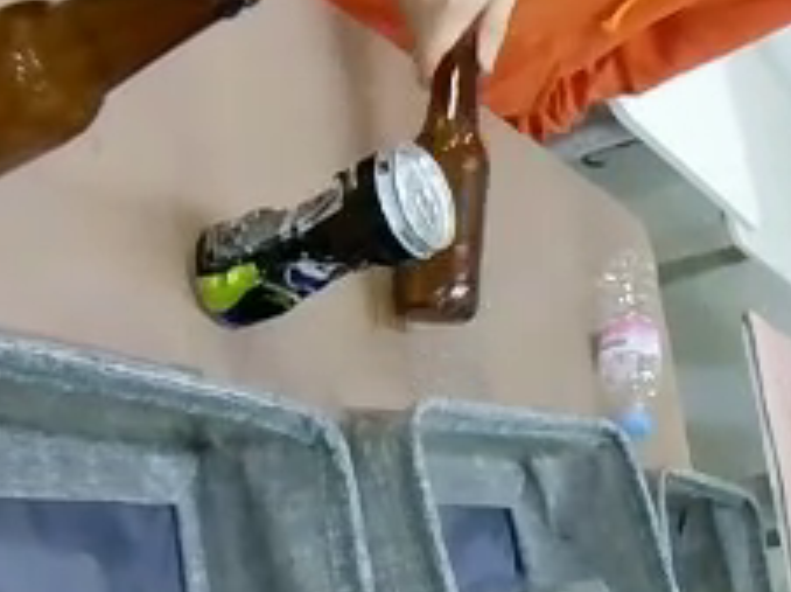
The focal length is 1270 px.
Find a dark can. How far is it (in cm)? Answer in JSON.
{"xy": [386, 208], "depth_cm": 56.7}
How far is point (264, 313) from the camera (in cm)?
65.0
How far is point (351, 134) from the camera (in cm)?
80.5
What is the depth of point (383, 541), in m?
0.62
